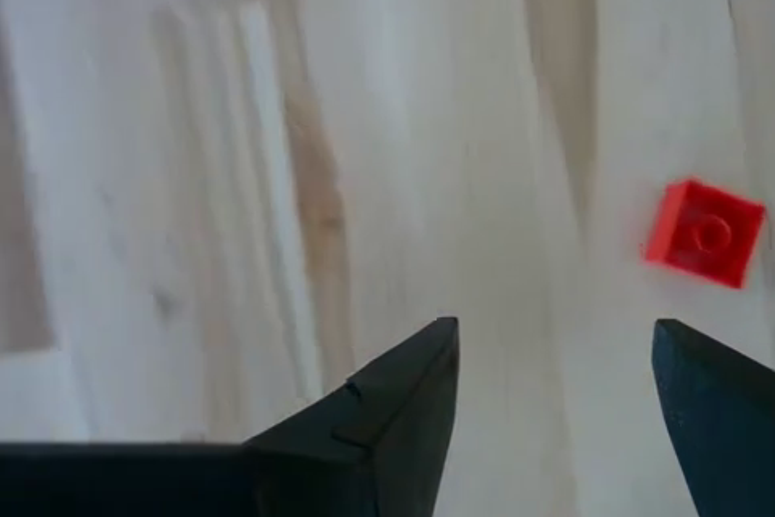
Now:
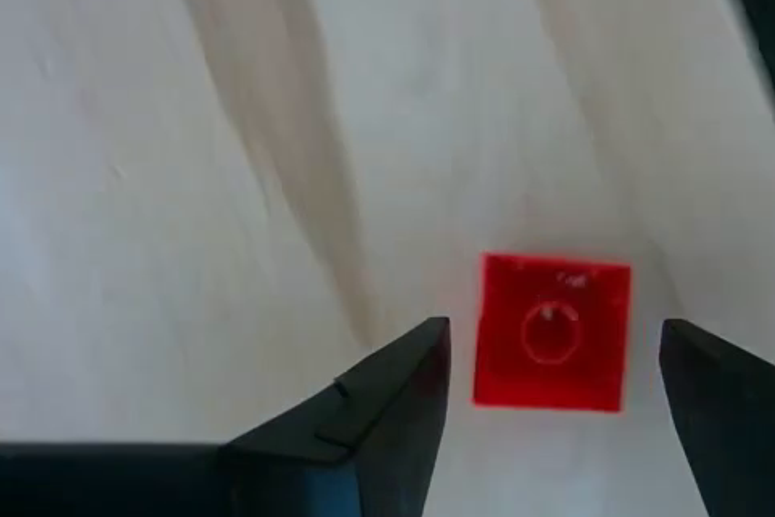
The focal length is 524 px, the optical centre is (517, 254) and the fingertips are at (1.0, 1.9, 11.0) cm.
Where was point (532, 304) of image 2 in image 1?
[706, 216]
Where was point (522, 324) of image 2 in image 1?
[698, 226]
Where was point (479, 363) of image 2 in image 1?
[672, 241]
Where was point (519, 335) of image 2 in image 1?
[694, 232]
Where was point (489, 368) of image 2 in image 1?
[674, 245]
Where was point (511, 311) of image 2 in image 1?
[694, 218]
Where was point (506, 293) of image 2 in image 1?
[694, 206]
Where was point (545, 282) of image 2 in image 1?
[717, 205]
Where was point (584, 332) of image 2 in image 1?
[731, 239]
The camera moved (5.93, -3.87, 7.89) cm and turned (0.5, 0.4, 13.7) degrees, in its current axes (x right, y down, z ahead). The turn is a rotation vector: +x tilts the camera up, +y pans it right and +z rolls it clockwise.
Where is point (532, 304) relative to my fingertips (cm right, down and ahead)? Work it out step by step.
In image 1: (706, 216)
Lens distortion: small
Corrected for the turn = (706, 216) rotated by (-0.5, -0.4, -13.7) degrees = (688, 178)
Disparity in x = 688 − 532 = 156 px
Pixels from centre = 688 − 517 = 171 px
Depth = (focal length × move right − pixels from centre × move ahead) ÷ disparity = (524 × 5.93 − 171 × 7.89) ÷ 156 = (3107.32 − 1349.19) ÷ 156 = 1758.13 ÷ 156 = 11.3 cm
Right of the camera = (x − centre x) × depth ÷ focal length = (532 − 517) × 11.3 ÷ 524 = 0.3 cm
Down from the camera = (y − centre y) × depth ÷ focal length = (304 − 254) × 11.3 ÷ 524 = 1.1 cm
From the fingertips = (right, down, depth) − fingertips = (0.3, 1.1, 11.3) − (1.0, 1.9, 11.0) = (-0.7, -0.8, 0.3) cm
Between the fingers? maybe
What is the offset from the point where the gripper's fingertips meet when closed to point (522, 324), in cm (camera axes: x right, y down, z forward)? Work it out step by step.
In image 1: (698, 226)
Lens distortion: small
Corrected for the turn = (698, 226) rotated by (-0.5, -0.4, -13.7) degrees = (683, 189)
Disparity in x = 683 − 522 = 161 px
Pixels from centre = 683 − 517 = 166 px
Depth = (focal length × move right − pixels from centre × move ahead) ÷ disparity = (524 × 5.93 − 166 × 7.89) ÷ 161 = (3107.32 − 1309.74) ÷ 161 = 1797.58 ÷ 161 = 11.2 cm
Right of the camera = (x − centre x) × depth ÷ focal length = (522 − 517) × 11.2 ÷ 524 = 0.1 cm
Down from the camera = (y − centre y) × depth ÷ focal length = (324 − 254) × 11.2 ÷ 524 = 1.5 cm
From the fingertips = (right, down, depth) − fingertips = (0.1, 1.5, 11.2) − (1.0, 1.9, 11.0) = (-0.9, -0.4, 0.2) cm
Between the fingers? yes
